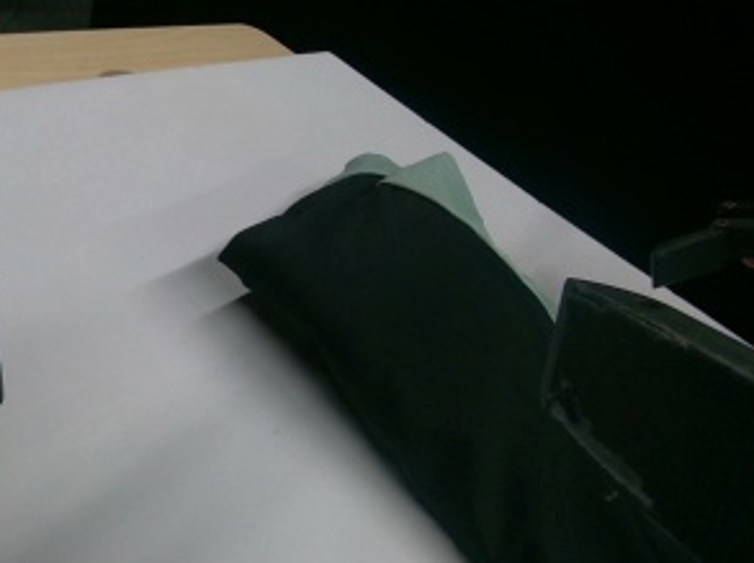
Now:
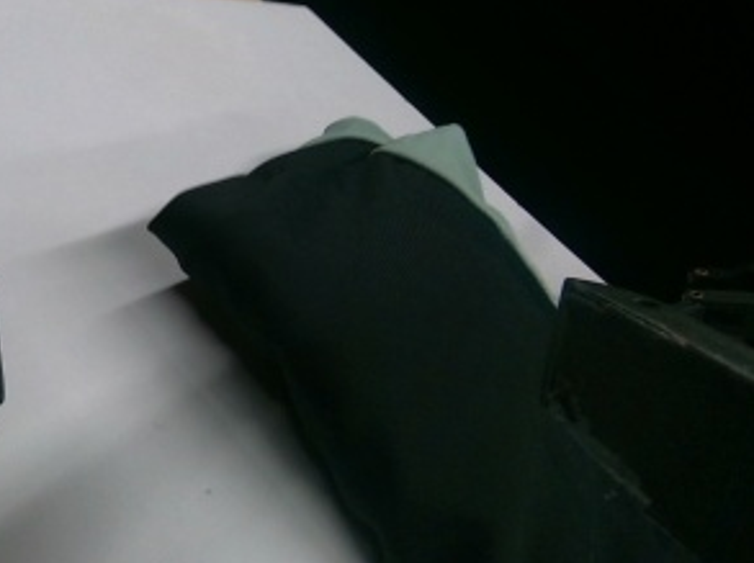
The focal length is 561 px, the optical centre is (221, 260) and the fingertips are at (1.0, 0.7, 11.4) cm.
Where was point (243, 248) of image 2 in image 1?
[284, 265]
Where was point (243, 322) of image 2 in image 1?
[288, 316]
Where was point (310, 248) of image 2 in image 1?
[330, 260]
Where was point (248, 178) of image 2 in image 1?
[284, 216]
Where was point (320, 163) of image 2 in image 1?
[337, 198]
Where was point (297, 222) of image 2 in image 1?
[321, 244]
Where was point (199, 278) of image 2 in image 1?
[257, 291]
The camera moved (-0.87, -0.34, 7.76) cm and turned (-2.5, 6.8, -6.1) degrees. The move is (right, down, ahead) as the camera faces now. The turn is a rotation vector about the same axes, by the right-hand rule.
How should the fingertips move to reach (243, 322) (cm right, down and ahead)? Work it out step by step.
Same point in image 1: (288, 316)
Lens distortion: small
With the camera's turn undone = (288, 316) rotated by (2.5, -6.8, 6.1) degrees = (216, 294)
Parallax in y = 294 - 322 = -28 px
Pixels from centre = 294 - 260 = 34 px
Depth = (focal length × move down - pixels from centre × move ahead) / parallax = (561 × (-0.34) - 34 × 7.76) / (-28) = (-190.74 - 263.84) / (-28) = -454.58 / (-28) = 16.2 cm
Right of the camera = (x - centre x) × depth / focal length = (243 - 221) × 16.2 / 561 = 0.6 cm
Down from the camera = (y - centre y) × depth / focal length = (322 - 260) × 16.2 / 561 = 1.8 cm
Offset = (right, down, depth) - fingertips = (0.6, 1.8, 16.2) - (1.0, 0.7, 11.4) = (-0.4, 1.1, 4.8) cm
Would closing now pinch that exact spot? no
